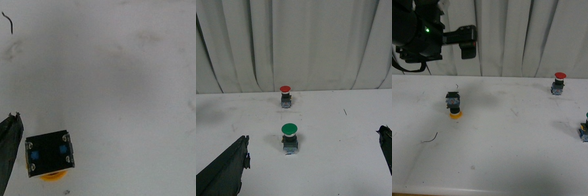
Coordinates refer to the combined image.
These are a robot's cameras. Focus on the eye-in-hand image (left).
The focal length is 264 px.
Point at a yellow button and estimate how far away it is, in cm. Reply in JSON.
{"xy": [48, 154], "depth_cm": 20.4}
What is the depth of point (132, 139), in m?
0.292
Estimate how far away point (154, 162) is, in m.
0.285
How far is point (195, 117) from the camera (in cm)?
31.5
